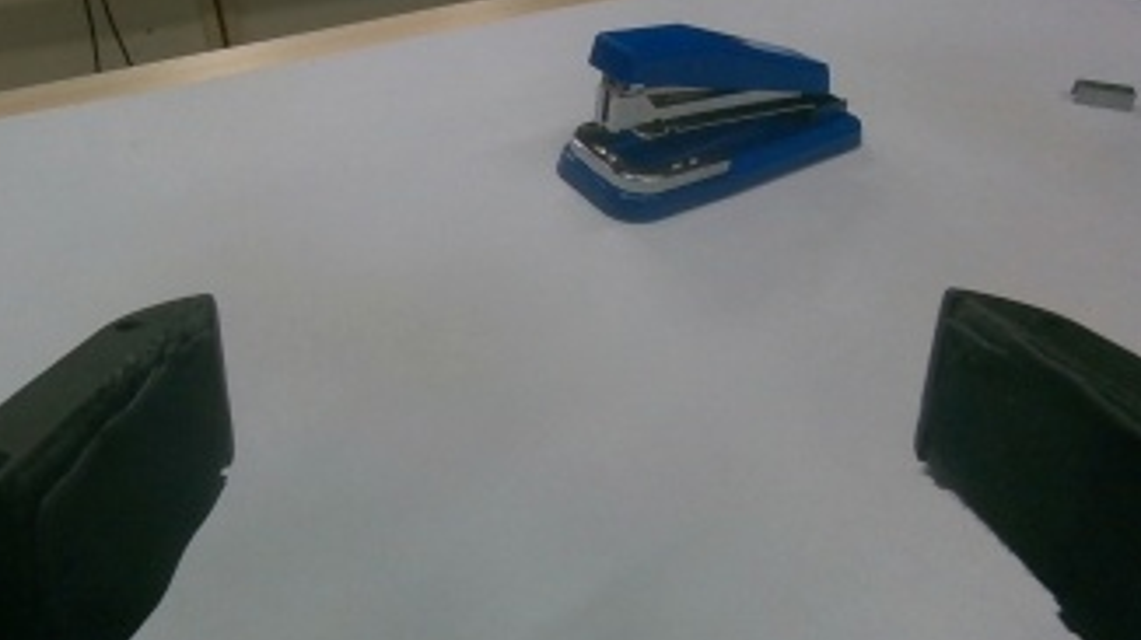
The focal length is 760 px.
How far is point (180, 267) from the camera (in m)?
0.265
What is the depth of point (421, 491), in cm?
19.2
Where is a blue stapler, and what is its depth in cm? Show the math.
Pixel: (722, 113)
Edge pixels: (708, 33), (708, 201)
Span in pixels = 201 - 33 = 168 px
Actual span ≈ 6.3 cm
Depth = focal length * actual span / span in pixels = 760 * 6.3 / 168 = 28.5 cm
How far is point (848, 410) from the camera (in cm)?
21.3
